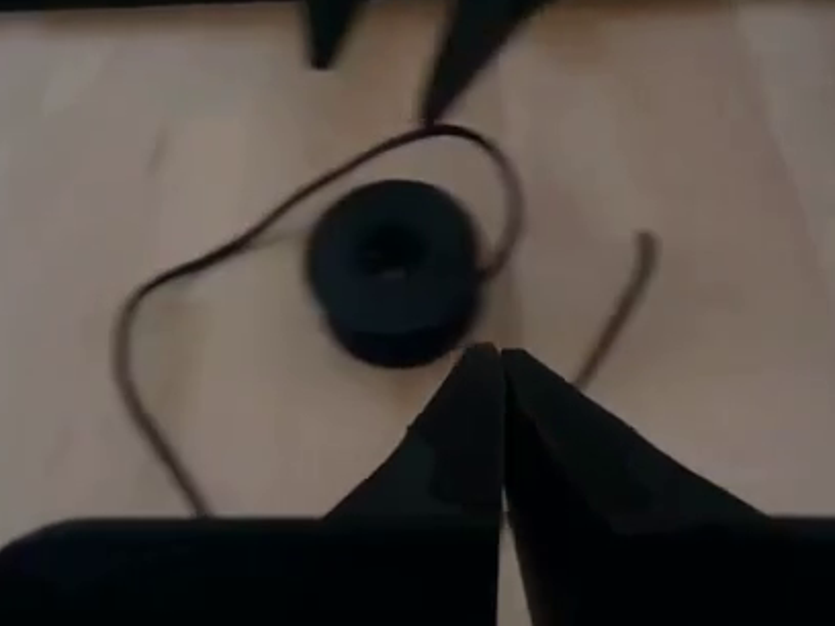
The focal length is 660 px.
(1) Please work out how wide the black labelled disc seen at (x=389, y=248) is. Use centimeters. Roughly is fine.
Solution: 6 cm
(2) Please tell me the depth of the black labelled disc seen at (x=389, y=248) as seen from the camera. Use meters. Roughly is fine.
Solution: 0.26 m
